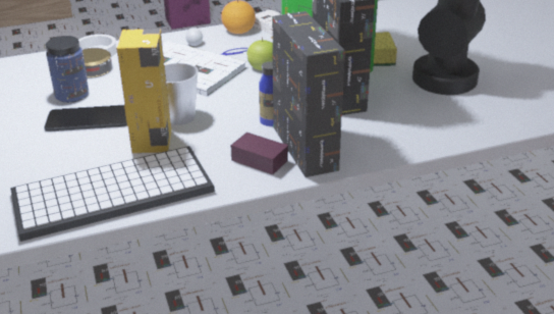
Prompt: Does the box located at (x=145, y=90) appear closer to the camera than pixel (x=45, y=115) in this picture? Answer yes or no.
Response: yes

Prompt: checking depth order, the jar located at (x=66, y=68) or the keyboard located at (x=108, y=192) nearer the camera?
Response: the keyboard

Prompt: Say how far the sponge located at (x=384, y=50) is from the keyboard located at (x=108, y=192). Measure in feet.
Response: about 2.2 feet

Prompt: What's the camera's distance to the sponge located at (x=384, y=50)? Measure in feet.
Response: about 4.7 feet

